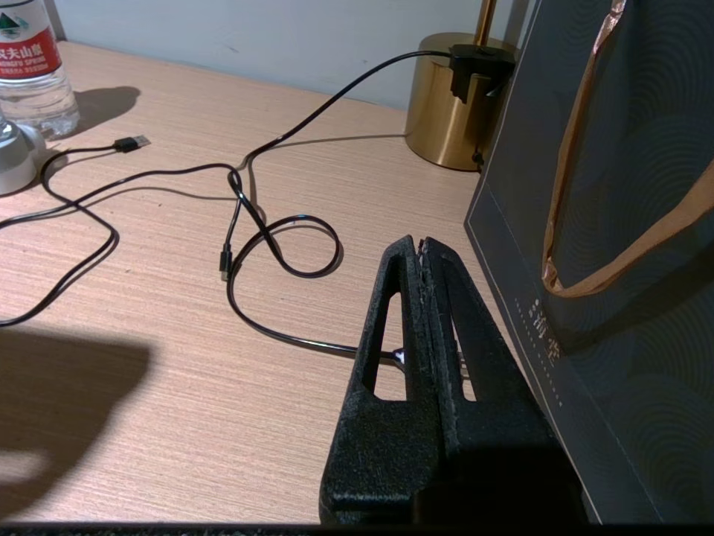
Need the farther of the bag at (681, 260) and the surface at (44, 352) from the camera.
The surface at (44, 352)
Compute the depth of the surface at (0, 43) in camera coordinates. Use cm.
40.8 cm
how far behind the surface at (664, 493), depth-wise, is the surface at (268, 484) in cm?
5.2 cm
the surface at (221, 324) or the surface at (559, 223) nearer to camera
The surface at (559, 223)
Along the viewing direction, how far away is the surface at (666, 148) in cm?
21.0 cm
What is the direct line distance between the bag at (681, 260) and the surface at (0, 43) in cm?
51.5 cm
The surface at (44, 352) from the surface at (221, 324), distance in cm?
11.0 cm
